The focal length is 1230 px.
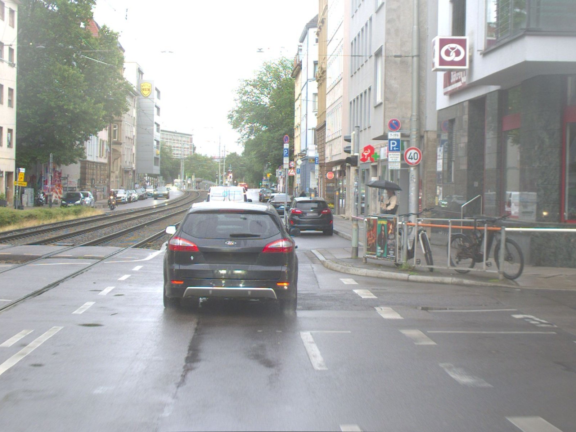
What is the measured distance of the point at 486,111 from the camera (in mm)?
32022

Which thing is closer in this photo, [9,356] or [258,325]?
[9,356]

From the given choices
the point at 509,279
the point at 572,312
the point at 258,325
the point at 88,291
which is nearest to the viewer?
the point at 258,325

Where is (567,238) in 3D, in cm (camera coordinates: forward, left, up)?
(2411, -545, -44)

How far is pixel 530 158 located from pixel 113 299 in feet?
44.1

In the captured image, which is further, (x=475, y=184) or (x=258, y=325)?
(x=475, y=184)

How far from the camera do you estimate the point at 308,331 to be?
14660 millimetres

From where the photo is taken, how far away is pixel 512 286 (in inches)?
848

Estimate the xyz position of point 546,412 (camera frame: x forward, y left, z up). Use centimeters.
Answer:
(917, -191, -144)

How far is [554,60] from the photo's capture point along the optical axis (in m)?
22.2

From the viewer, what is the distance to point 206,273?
15.4 meters

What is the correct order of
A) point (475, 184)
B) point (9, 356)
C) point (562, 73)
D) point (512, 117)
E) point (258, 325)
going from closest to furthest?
1. point (9, 356)
2. point (258, 325)
3. point (562, 73)
4. point (512, 117)
5. point (475, 184)

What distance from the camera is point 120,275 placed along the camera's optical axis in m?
23.0

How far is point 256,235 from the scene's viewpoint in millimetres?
15370

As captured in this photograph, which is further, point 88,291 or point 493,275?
point 493,275

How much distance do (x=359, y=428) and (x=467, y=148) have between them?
2687cm

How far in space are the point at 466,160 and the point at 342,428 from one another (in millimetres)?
27196

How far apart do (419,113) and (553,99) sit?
15.8 metres

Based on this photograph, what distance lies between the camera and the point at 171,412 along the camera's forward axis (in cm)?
922

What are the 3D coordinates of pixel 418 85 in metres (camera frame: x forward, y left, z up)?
(40.26, -4.27, 4.21)

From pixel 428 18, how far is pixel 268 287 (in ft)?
85.0

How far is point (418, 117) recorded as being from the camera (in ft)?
132

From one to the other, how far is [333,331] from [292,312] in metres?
0.97
